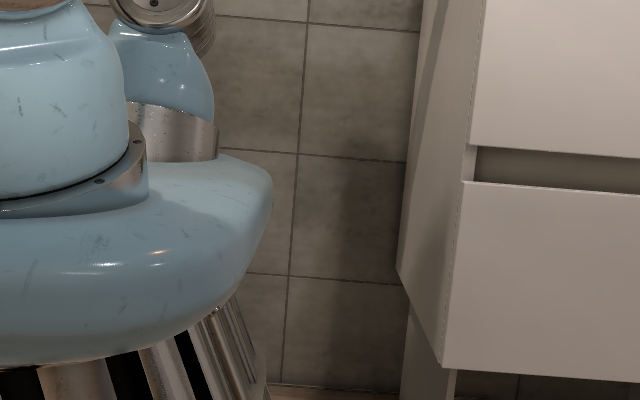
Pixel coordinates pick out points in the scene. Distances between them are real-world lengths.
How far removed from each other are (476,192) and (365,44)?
52.2cm

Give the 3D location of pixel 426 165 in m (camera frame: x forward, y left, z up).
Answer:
(0.970, -0.173, 0.056)

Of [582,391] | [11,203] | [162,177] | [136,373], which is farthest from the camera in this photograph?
[582,391]

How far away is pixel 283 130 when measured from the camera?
1.171m

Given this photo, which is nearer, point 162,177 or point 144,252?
point 144,252

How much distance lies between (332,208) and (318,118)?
18.1cm

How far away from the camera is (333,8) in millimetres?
1133

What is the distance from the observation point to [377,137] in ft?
3.851

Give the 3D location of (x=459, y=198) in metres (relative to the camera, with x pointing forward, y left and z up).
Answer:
(0.737, -0.172, 0.002)

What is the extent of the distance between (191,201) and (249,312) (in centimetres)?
85.0

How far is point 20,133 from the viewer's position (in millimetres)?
306

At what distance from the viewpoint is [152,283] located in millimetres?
313

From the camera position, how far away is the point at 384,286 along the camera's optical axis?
1225 mm

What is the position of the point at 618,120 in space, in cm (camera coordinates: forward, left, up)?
(70.8, -35.4, 9.4)

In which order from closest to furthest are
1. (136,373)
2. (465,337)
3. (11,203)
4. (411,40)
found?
(11,203) → (136,373) → (465,337) → (411,40)

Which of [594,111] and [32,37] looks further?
[594,111]

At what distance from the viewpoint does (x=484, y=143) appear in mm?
712

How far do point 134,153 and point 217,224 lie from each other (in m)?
0.069

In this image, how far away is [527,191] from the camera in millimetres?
722

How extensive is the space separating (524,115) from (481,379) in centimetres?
73.8

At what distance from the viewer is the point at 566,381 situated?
4.134ft

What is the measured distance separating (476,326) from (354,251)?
482 millimetres

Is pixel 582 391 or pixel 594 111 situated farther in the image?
pixel 582 391
